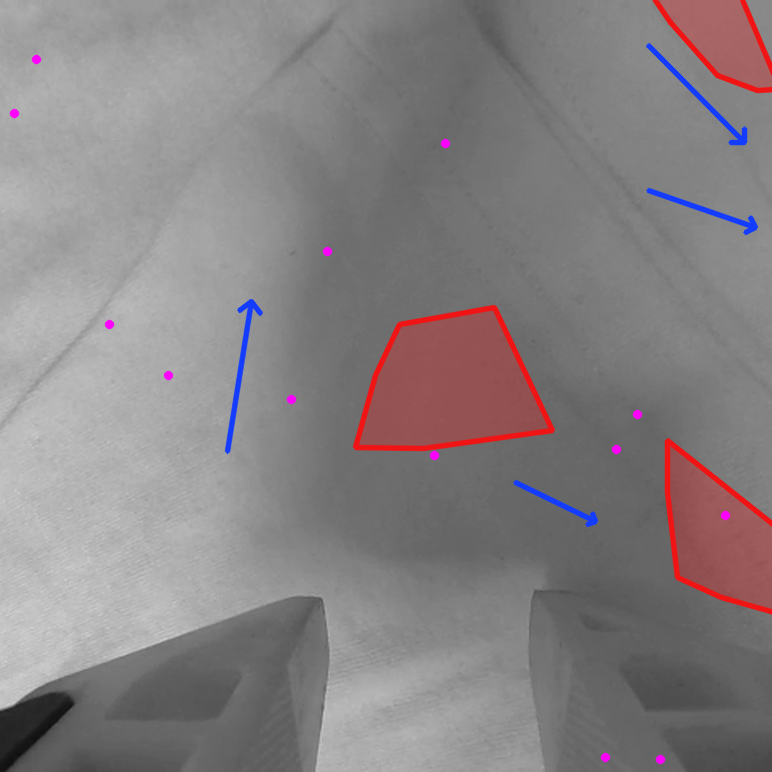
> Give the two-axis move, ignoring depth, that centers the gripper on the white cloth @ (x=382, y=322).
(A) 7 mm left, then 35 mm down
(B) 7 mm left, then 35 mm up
(B) 7 mm left, then 35 mm up
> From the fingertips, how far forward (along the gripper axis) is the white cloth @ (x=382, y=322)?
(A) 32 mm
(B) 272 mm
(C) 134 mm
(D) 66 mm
(A) 32 mm
